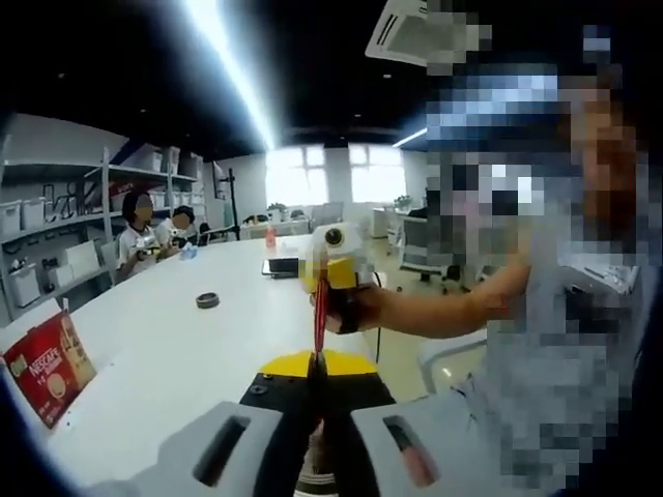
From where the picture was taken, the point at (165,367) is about 32 cm away.
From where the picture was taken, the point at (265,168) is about 461 cm away.
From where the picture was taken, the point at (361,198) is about 480 cm away.
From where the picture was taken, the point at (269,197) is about 471 cm away.
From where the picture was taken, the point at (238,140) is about 403 cm away.
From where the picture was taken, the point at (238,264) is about 108 cm away.
